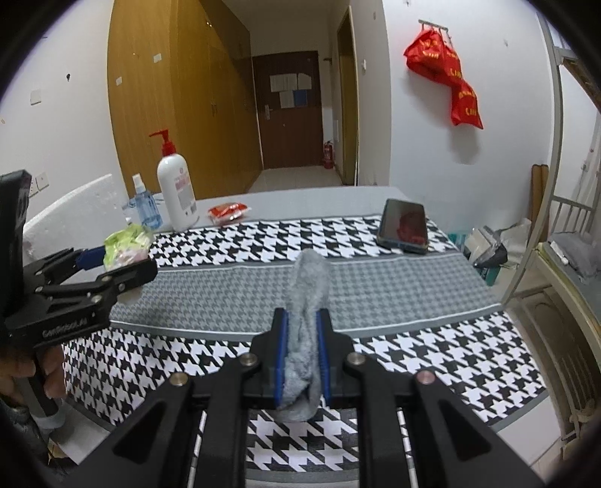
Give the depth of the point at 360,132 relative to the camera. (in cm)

171.7 centimetres

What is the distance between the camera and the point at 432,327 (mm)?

192 millimetres

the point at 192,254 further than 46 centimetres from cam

no

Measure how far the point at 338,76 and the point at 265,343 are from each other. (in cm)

306.3 centimetres

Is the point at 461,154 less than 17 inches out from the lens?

no

